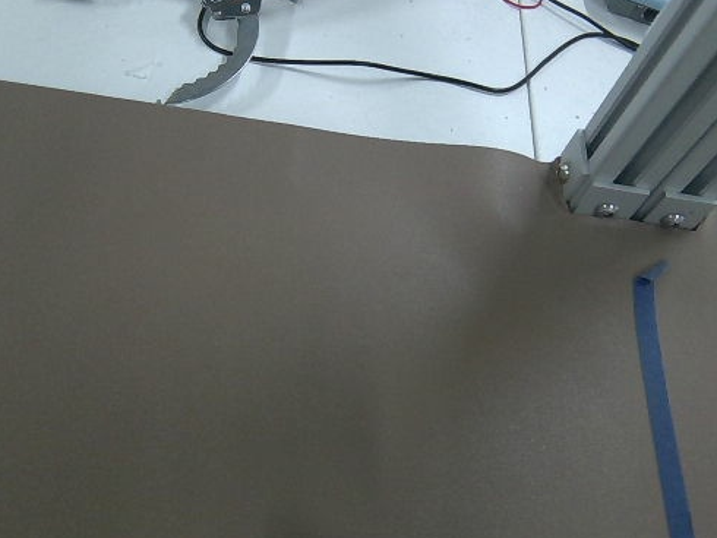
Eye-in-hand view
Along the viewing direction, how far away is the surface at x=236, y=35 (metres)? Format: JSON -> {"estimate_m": 0.484}
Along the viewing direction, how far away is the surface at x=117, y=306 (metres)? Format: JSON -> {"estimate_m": 0.261}
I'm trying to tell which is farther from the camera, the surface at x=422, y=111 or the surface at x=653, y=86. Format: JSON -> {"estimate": "surface at x=422, y=111"}
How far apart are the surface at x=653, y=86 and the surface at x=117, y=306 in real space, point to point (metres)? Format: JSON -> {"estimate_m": 0.221}
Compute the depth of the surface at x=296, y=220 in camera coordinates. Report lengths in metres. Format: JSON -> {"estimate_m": 0.292}
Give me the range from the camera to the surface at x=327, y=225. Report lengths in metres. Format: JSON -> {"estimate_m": 0.294}
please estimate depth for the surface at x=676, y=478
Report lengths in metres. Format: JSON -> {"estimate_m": 0.264}
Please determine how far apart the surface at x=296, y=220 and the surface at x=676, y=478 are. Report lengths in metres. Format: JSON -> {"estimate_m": 0.184}
